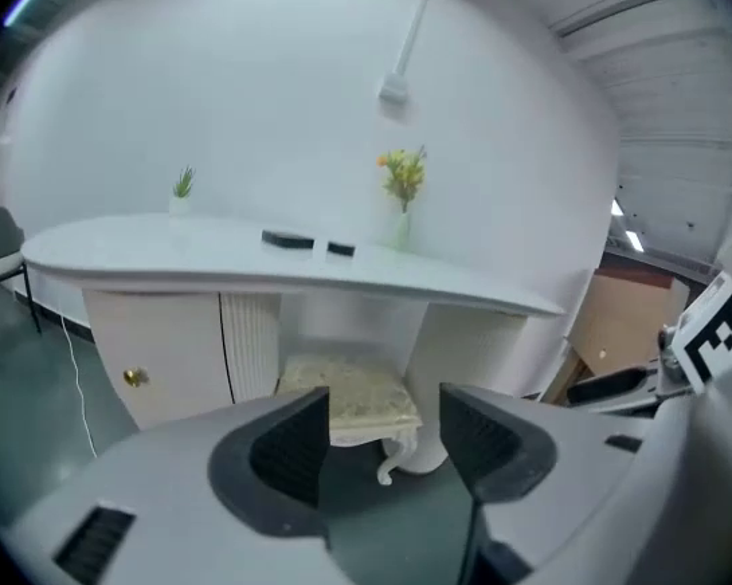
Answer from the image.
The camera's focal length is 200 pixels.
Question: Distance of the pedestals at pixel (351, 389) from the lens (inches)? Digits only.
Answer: 19.2

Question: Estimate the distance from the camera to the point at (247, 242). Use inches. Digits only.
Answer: 12.3

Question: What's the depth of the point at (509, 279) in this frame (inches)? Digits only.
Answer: 35.6

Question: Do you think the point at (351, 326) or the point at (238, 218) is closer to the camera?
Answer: point at (238, 218)

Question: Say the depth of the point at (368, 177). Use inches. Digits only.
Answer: 26.3

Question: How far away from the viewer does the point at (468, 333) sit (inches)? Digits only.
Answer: 16.6

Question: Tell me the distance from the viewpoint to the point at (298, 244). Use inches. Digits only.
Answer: 12.8

